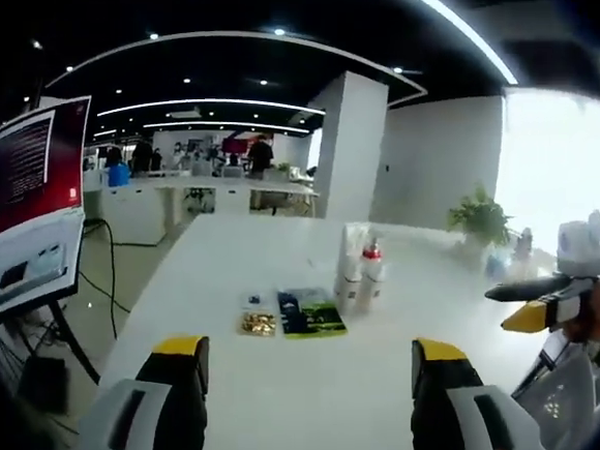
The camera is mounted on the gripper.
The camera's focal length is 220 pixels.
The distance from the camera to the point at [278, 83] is three hundred sixty-four centimetres.
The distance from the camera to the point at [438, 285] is fifty-eight centimetres.
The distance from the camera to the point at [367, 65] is two hundred thirty-four centimetres.
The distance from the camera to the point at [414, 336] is thirty-five centimetres.
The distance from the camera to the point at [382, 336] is thirty-six centimetres.
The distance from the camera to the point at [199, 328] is thirty-three centimetres.
